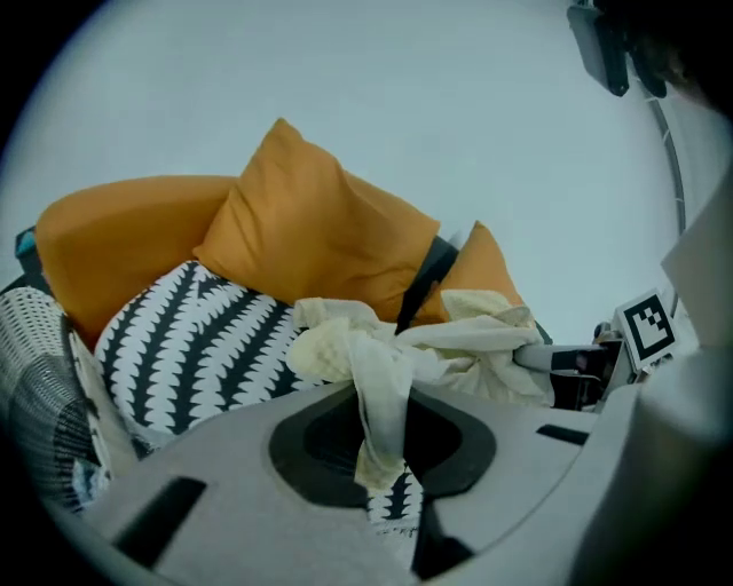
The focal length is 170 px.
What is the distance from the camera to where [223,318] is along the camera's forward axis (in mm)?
227

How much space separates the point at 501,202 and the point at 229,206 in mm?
802

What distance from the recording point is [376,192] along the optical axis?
1.213 feet

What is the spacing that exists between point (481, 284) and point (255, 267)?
50.2 cm

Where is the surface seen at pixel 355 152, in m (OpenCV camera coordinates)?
(-0.046, -0.464, 0.478)

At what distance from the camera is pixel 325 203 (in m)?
0.318

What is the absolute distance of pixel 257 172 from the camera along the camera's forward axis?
26.3 cm

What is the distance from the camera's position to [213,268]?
0.258 metres

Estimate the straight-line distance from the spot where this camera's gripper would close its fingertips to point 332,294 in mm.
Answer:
252

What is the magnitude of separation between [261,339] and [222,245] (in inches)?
7.47

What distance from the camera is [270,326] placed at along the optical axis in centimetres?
28.0

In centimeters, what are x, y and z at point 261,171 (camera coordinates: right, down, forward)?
(-21.0, -23.9, 26.4)

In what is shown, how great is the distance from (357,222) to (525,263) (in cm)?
72.6

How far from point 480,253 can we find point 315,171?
1.477ft

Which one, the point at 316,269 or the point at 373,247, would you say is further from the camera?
the point at 373,247

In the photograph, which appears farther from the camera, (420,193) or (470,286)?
(420,193)

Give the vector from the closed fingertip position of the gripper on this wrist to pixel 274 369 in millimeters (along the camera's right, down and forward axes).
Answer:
(-149, 59, 116)

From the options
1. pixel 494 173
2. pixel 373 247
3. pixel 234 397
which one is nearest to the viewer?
pixel 234 397

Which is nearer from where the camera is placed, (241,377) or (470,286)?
(241,377)

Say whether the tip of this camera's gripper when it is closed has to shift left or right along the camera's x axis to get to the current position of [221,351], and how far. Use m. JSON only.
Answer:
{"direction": "left", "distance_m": 0.213}

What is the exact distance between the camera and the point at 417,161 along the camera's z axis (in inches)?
18.79

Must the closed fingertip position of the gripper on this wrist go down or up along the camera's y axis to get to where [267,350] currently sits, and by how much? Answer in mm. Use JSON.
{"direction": "down", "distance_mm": 37}

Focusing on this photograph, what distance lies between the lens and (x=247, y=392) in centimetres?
17.8

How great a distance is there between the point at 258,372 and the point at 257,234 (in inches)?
9.11

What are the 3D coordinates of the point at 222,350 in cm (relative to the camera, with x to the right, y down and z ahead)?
(-20.5, 8.1, 19.4)

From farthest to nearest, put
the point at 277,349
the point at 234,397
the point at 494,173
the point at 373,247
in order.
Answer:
the point at 494,173 > the point at 373,247 > the point at 277,349 > the point at 234,397

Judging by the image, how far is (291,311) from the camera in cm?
32.8
